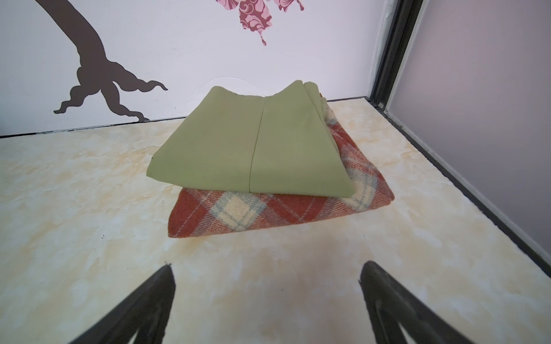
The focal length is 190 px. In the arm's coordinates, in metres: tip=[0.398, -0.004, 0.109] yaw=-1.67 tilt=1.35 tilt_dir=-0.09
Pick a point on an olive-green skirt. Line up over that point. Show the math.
Olive-green skirt: at (238, 149)
Where the gripper would land: (279, 335)
Offset right in the image ~ -0.041 m
Offset up in the image ~ 0.150 m
Image right, in the arm's axes = (cos(yaw), sin(yaw)) = (cos(-1.67), sin(-1.67)) = (-0.099, -0.995)
Image up, in the arm's axes = (-sin(yaw), cos(yaw)) = (0.995, -0.099)
Move = offset right * image right + offset up * image up = -0.041 * (-0.099, -0.995) + 0.150 * (0.995, -0.099) = (0.153, 0.026) m
Target = tip + move = (0.398, -0.004) + (0.153, 0.026) = (0.551, 0.022) m
Distance to move = sqrt(0.153**2 + 0.026**2) = 0.155 m
Lined up before the move (within 0.02 m)? 0.155 >= 0.02, so no
